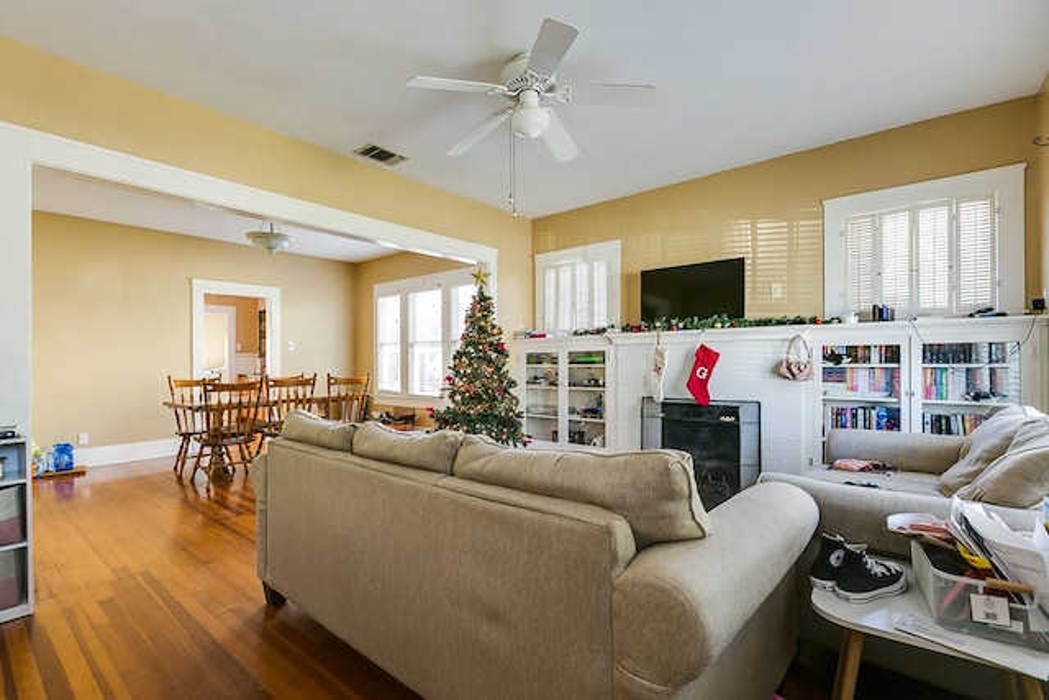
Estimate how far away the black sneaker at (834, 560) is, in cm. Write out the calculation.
Opposite edges: (842, 537), (821, 589)
Real size across the line of sight ≈ 16.7 cm
Apparent size = √((842 − 821)² + (589 − 537)²) = 56 px
Focal length ≈ 510 px
Distance from the camera = focal length × real size ÷ apparent size = 510 × 16.7 ÷ 56 = 152.1 cm
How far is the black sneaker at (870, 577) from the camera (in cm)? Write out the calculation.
Opposite edges: (840, 563), (905, 589)
Real size across the line of sight ≈ 20.1 cm
Apparent size = √((905 − 840)² + (589 − 563)²) = 70 px
Distance from the camera = focal length × real size ÷ apparent size = 510 × 20.1 ÷ 70 = 146.4 cm
